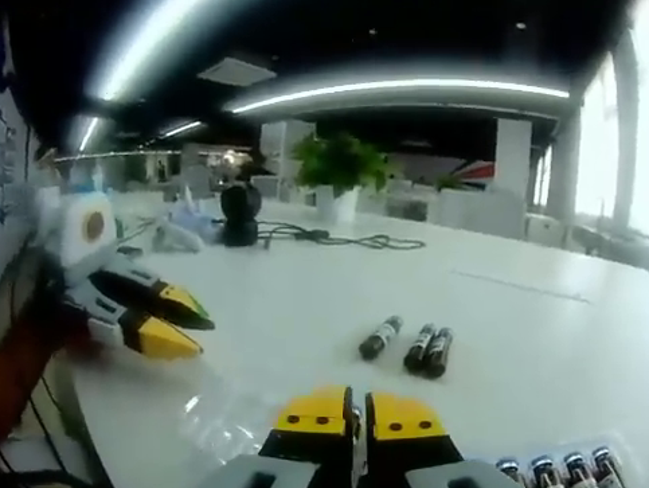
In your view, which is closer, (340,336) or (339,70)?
(340,336)

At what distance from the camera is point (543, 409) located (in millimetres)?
148

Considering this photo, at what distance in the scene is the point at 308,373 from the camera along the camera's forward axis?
0.22 metres

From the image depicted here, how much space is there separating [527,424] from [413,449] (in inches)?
6.57

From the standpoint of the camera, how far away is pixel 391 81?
3712mm

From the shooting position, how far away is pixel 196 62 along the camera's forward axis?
3276 mm

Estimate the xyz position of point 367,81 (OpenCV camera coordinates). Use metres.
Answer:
(0.577, -2.521, 3.848)

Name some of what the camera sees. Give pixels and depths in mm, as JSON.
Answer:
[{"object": "potted plant", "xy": [340, 164], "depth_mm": 887}]

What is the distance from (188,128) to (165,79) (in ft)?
4.52

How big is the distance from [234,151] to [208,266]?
534.8 centimetres

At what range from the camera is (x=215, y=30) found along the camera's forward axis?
2580 millimetres

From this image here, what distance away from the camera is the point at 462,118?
4127 mm

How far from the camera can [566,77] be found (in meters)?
2.19

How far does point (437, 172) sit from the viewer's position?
451.9 cm

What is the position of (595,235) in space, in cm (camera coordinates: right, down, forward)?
(198.0, -8.1, 138.2)

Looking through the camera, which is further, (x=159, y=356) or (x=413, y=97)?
(x=413, y=97)

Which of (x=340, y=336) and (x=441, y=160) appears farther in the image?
(x=441, y=160)

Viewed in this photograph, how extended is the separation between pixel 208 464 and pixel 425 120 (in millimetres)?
5220
